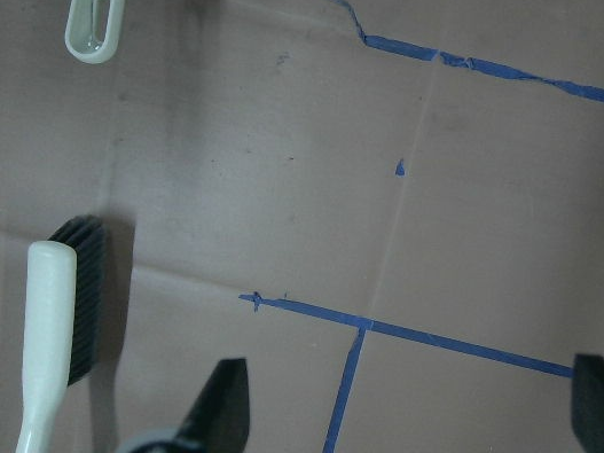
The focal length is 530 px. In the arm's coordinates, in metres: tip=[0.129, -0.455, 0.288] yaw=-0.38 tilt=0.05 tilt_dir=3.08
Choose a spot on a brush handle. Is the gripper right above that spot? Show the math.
Brush handle: pixel (52, 260)
Spot straight below the gripper: (400, 201)
Error right in the image ≈ -0.277 m
Error up in the image ≈ -0.035 m
Image right, in the arm's axes = (cos(yaw), sin(yaw)) = (cos(-0.38), sin(-0.38)) = (0.929, -0.371)
Image up, in the arm's axes = (-sin(yaw), cos(yaw)) = (0.371, 0.929)
Move = error right × image right + error up × image up = -0.277 × (0.929, -0.371) + (-0.035) × (0.371, 0.929) = (-0.270, 0.070) m
Goal = tip + move = (0.129, -0.455) + (-0.270, 0.070) = (-0.141, -0.385) m
Distance to move = √((-0.270)² + 0.070²) = 0.279 m
Lined up (within 0.02 m)? 0.279 ≥ 0.02, so no
